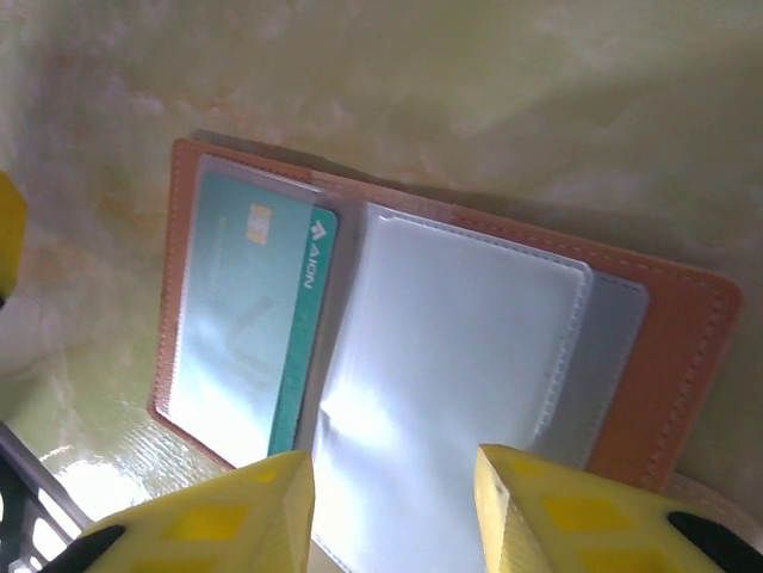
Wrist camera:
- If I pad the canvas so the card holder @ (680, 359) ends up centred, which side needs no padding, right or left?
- left
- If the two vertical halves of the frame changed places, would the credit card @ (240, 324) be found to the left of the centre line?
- no
